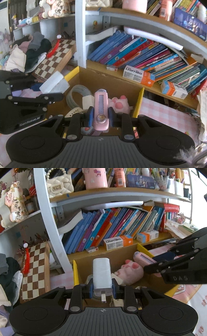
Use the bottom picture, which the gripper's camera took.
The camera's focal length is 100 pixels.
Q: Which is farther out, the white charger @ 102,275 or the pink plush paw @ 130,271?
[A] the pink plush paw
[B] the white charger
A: [A]
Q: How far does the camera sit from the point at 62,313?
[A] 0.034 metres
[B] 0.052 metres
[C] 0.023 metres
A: [B]
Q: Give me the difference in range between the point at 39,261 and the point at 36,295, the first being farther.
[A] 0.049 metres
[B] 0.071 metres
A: [B]
